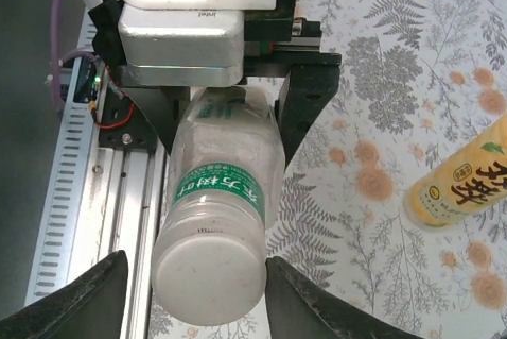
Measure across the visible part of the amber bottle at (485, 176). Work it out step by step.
Real size ~ 6.0 cm
Opposite edges: (462, 147), (503, 198)
Apparent size = sqrt((503 - 462)**2 + (198 - 147)**2) = 65 px
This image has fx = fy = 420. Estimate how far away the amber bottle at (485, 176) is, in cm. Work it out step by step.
Distance = focal length * real size / apparent size = 420 * 6.0 / 65 = 38.8 cm
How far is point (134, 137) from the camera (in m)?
0.504
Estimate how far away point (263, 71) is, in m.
0.200
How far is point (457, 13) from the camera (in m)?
0.611
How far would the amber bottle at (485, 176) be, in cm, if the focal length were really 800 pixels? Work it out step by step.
Distance = focal length * real size / apparent size = 800 * 6.0 / 65 = 73.8 cm
